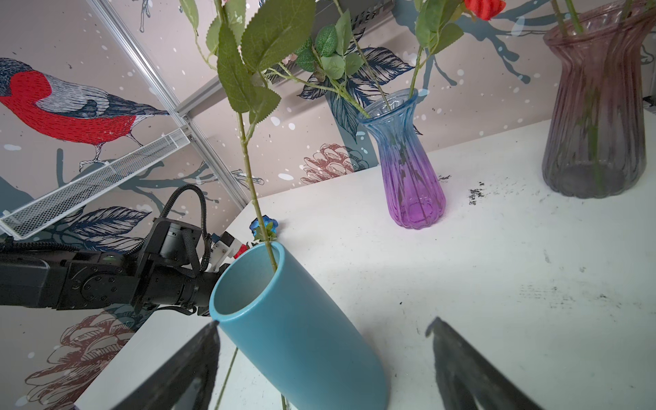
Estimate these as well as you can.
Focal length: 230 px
Cutting the photo along a vertical line between the purple vase near (413, 191) and the blue vase near (276, 313), which half, right or left, would the purple vase near (413, 191) end up in? Answer in JSON.
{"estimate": "right"}
To approach the purple vase near (413, 191) from its side facing toward the gripper, should you come in from the right or left, in the camera's view? Answer in JSON.
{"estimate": "left"}
If the photo is cropped starting at the lower edge, would the blue vase near (276, 313) be removed before the purple vase near (413, 191)? Answer in JSON.
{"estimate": "yes"}
Suppose a leash fixed at the camera lets a toy go as far as the purple vase near (413, 191) at most. Could the toy get to the blue vase near (276, 313)? Answer in JSON.
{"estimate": "yes"}
If the rule is 'grab the blue vase near (276, 313) unless it is farther from the camera than the purple vase near (413, 191)', should the blue vase near (276, 313) be grabbed? Answer in JSON.
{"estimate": "yes"}
